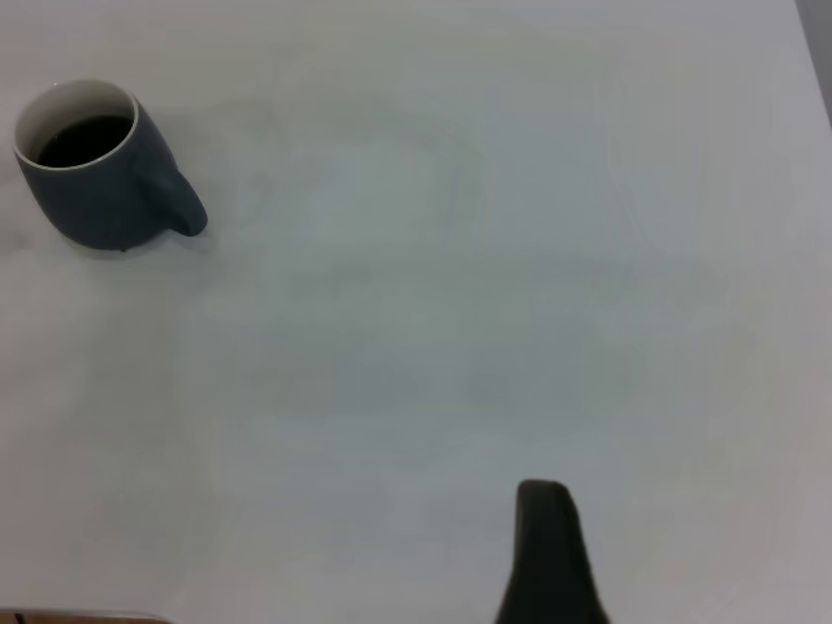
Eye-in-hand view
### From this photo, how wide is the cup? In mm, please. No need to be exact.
Just about 94 millimetres.

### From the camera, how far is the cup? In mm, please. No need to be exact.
About 498 millimetres from the camera.

